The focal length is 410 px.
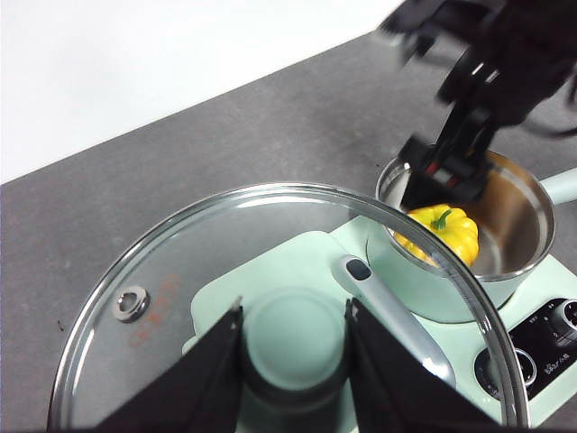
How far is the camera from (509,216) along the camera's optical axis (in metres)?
0.41

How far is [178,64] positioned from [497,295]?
540mm

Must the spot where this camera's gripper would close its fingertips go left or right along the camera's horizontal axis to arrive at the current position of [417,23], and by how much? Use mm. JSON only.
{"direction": "right", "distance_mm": 87}

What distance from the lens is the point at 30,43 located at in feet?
1.64

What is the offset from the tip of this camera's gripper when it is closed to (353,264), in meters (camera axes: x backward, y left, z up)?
(-0.266, -0.055, -0.016)

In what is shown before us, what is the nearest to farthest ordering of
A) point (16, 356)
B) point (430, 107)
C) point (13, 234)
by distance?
point (16, 356)
point (13, 234)
point (430, 107)

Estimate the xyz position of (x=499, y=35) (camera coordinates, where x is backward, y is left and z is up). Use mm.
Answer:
(-284, -141, 125)

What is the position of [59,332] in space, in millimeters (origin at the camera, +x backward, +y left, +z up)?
(-464, 266, -130)

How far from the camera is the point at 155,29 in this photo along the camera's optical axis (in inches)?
22.61

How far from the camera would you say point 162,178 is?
1.976 ft

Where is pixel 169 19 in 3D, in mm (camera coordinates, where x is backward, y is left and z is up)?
(-576, 175, 277)

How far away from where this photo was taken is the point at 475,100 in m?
0.33

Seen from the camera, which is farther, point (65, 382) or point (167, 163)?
point (167, 163)

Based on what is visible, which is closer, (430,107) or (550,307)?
(550,307)

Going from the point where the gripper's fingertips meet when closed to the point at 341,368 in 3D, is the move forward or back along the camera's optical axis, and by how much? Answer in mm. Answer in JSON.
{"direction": "back", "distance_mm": 23}

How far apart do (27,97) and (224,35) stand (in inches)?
11.49

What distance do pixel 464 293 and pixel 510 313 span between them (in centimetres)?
28.6

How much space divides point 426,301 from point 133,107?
0.52 meters

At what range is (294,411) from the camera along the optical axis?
0.10 meters

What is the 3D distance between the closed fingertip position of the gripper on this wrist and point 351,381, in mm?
24

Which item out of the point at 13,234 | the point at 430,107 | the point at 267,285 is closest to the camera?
the point at 267,285

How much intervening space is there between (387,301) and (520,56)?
0.20 metres

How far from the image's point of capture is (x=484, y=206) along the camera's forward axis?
0.44 metres

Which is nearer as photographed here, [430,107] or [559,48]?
[559,48]

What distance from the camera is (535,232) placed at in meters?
0.38

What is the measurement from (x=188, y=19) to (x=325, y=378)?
24.06 inches

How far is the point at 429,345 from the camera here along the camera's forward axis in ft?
1.03
